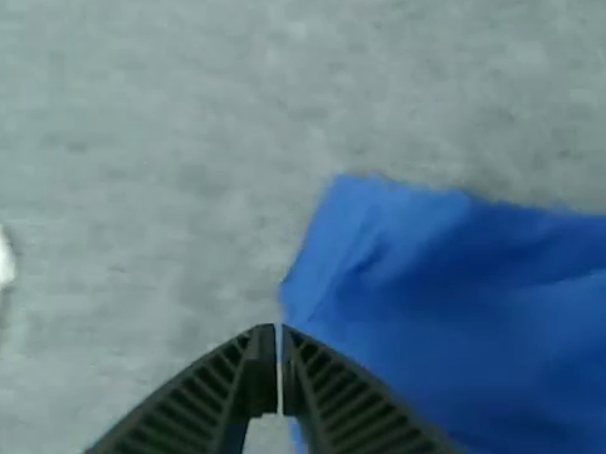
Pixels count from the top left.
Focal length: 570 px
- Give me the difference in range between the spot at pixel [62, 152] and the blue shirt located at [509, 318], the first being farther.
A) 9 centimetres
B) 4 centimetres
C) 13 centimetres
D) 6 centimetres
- D)
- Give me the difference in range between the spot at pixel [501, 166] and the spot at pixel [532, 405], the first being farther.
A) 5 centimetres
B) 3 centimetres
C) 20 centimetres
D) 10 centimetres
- A)
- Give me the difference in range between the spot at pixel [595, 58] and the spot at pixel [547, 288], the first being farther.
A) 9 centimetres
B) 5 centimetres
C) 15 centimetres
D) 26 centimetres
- B)
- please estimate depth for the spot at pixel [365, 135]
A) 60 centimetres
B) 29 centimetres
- B)
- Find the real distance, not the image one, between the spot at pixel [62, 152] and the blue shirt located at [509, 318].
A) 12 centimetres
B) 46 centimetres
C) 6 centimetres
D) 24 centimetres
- D)
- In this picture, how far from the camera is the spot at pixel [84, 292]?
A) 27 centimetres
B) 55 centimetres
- A)
